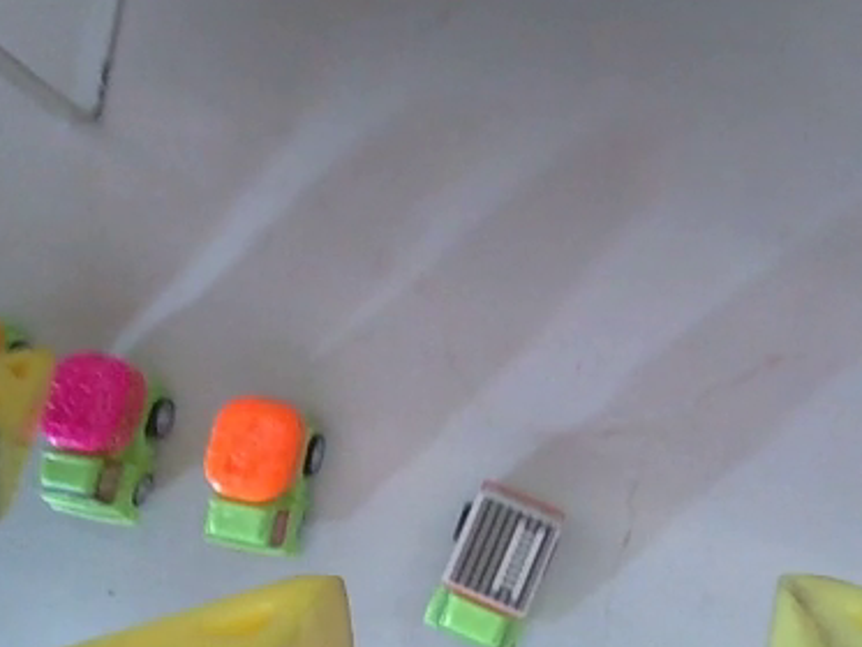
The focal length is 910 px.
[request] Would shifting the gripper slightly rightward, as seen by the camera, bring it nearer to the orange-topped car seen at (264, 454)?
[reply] no
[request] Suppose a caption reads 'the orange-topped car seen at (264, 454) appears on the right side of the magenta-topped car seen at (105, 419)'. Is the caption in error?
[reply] no
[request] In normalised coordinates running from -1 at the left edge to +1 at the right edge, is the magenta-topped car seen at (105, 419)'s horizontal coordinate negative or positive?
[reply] negative
